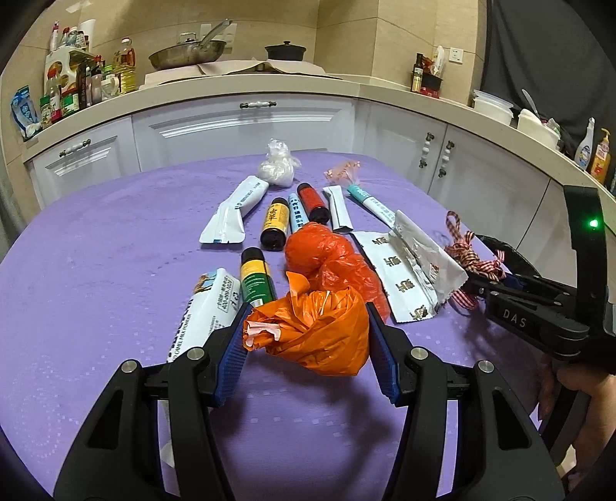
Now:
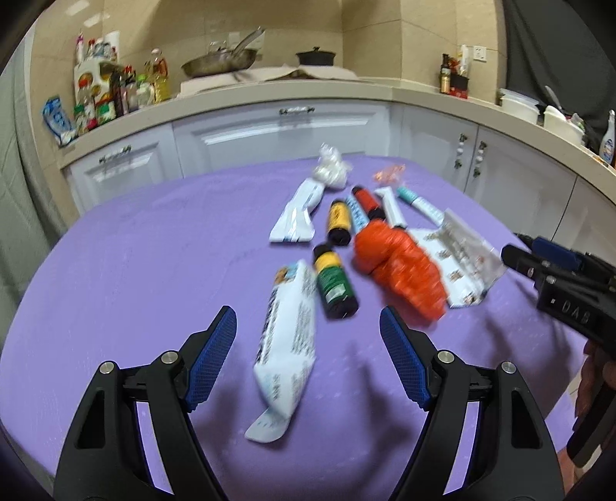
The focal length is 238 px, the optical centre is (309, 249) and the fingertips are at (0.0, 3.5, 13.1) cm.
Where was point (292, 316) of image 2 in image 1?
[202, 332]
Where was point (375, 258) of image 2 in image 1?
[306, 266]
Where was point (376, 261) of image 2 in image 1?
[308, 269]
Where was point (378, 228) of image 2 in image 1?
[311, 232]
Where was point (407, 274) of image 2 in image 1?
[341, 286]
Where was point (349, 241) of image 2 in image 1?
[283, 244]
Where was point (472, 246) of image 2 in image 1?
[426, 253]
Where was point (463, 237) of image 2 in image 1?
[415, 243]
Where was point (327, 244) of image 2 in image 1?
[259, 247]
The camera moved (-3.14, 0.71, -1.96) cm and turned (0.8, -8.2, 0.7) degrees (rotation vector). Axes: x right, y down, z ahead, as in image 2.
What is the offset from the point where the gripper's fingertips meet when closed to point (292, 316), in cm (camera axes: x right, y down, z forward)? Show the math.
Same point in image 1: (202, 332)
Lens distortion: too large to triangulate
Estimated depth ≈ 14.5 cm
Right of the camera = (x - centre x) · depth / focal length = (292 - 309) · 14.5 / 238 = -1.0 cm
Down from the camera = (y - centre y) · depth / focal length = (316 - 249) · 14.5 / 238 = 4.1 cm
Offset = (right, down, depth) - fingertips = (-1.0, 4.1, 14.5) - (0.0, 3.5, 13.1) = (-1.0, 0.6, 1.4) cm
Is that point where the fingertips would close? maybe
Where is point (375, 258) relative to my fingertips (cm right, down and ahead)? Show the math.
Same point in image 1: (306, 266)
Lens distortion: small
Corrected for the turn = (306, 266) rotated by (-0.8, 8.2, -0.7) degrees = (340, 269)
Parallax in x = 340 - 375 = -35 px
Pixels from centre = 340 - 309 = 31 px
Depth = (focal length · move right - pixels from centre · move ahead) / parallax = (238 · (-3.14) - 31 · (-1.96)) / (-35) = (-747.32 - (-60.76)) / (-35) = -686.56 / (-35) = 19.6 cm
Right of the camera = (x - centre x) · depth / focal length = (375 - 309) · 19.6 / 238 = 5.4 cm
Down from the camera = (y - centre y) · depth / focal length = (258 - 249) · 19.6 / 238 = 0.7 cm
Offset = (right, down, depth) - fingertips = (5.4, 0.7, 19.6) - (0.0, 3.5, 13.1) = (5.4, -2.8, 6.5) cm
Is that point where the fingertips would close? no
